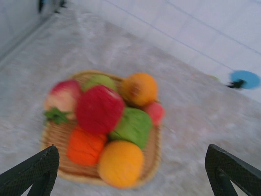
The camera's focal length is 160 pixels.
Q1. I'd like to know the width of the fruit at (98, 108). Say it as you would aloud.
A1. six centimetres

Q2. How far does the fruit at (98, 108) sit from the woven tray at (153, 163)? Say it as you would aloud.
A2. fifteen centimetres

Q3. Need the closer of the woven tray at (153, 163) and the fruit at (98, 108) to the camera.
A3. the fruit

